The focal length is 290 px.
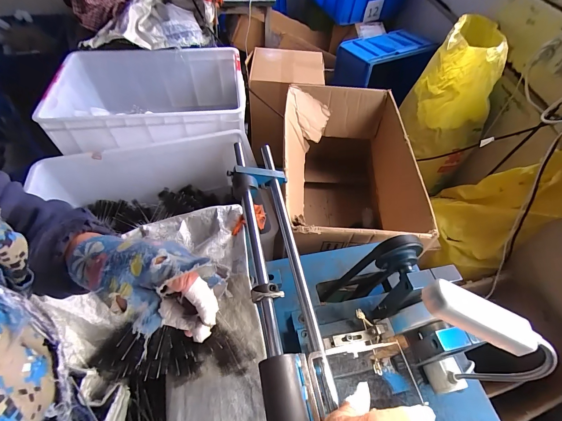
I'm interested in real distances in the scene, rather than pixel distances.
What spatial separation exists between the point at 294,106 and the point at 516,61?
2.576ft

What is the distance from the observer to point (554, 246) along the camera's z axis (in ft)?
2.784

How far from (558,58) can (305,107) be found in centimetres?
70.9

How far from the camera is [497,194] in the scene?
2.884 feet

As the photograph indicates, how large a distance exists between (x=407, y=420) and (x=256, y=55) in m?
1.315

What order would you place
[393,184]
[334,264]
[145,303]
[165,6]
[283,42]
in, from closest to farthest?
[145,303] < [334,264] < [393,184] < [165,6] < [283,42]

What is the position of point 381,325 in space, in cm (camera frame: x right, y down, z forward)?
(12.1, 13.7, 34.8)

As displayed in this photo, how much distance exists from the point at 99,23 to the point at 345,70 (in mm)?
1029

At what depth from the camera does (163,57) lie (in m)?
1.067

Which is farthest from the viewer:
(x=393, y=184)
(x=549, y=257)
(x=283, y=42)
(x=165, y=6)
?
(x=283, y=42)

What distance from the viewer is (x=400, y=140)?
0.783 m

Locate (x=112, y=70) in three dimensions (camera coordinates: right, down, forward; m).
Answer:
(-0.626, -0.522, 1.080)

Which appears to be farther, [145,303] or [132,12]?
[132,12]

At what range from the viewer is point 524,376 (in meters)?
0.254

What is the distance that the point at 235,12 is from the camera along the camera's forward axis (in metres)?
1.195

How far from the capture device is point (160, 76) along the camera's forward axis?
111.5cm

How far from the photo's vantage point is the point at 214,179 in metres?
1.019

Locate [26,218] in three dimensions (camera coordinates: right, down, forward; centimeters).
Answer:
(-24.5, 0.8, 28.0)

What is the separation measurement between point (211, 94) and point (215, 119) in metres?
0.361

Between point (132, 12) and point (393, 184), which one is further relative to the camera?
point (132, 12)

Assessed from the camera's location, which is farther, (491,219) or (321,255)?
(491,219)

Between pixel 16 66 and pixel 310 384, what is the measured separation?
2197mm

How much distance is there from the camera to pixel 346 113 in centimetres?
90.0
